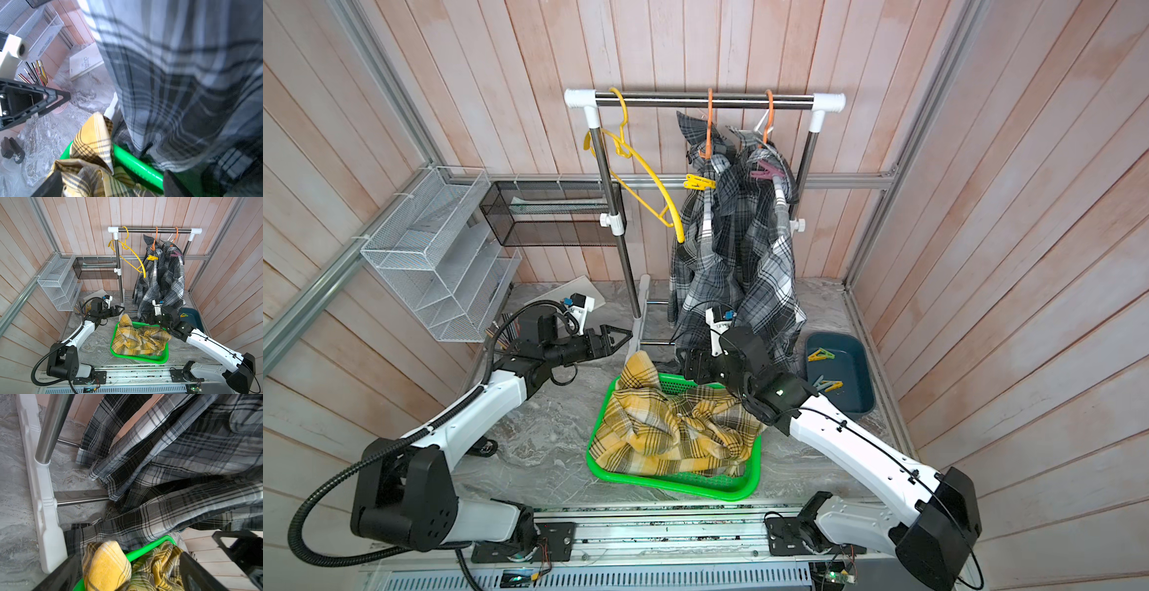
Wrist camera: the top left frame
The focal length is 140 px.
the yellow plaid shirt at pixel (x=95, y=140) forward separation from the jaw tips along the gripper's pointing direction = 14.7 cm
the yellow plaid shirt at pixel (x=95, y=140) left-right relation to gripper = Left
